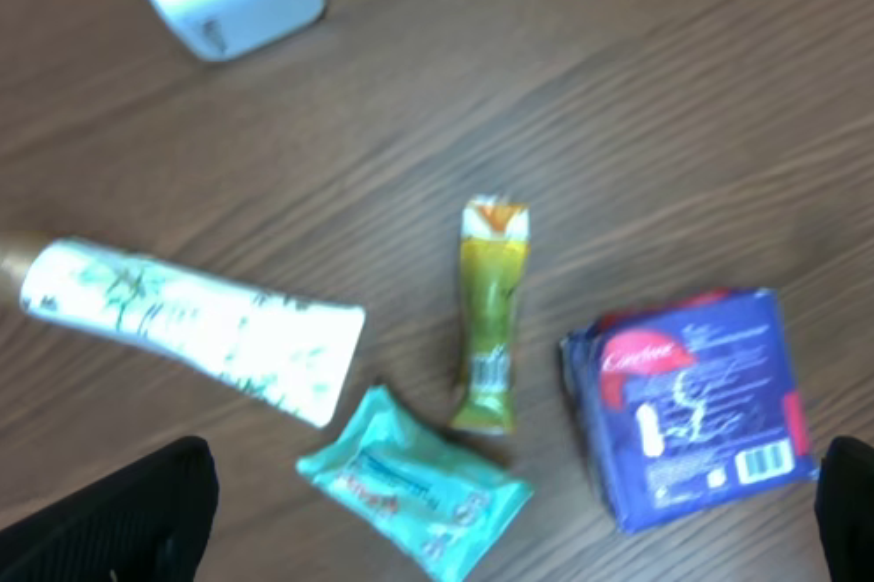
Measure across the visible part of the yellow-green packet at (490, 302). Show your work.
Actual span ≈ 13.2 cm
Endpoints: (482, 433), (497, 200)
Span in the image = √((497 − 482)² + (433 − 200)²) = 233 px
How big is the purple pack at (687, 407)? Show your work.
Actual span ≈ 12.6 cm
Endpoints: (587, 432), (793, 382)
Span in the image = √((793 − 587)² + (432 − 382)²) = 212 px
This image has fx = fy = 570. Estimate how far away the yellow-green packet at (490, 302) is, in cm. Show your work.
Distance from the camera = focal length × actual span ÷ span in the image = 570 × 13.2 ÷ 233 = 32.3 cm
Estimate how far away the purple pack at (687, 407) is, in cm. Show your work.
Distance from the camera = focal length × actual span ÷ span in the image = 570 × 12.6 ÷ 212 = 33.9 cm
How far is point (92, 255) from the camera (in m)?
0.336
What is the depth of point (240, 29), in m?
0.353
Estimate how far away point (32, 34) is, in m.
0.372
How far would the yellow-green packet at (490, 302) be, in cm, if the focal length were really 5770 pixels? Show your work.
Distance from the camera = focal length × actual span ÷ span in the image = 5770 × 13.2 ÷ 233 = 326.9 cm
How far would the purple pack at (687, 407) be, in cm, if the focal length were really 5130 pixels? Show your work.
Distance from the camera = focal length × actual span ÷ span in the image = 5130 × 12.6 ÷ 212 = 304.9 cm
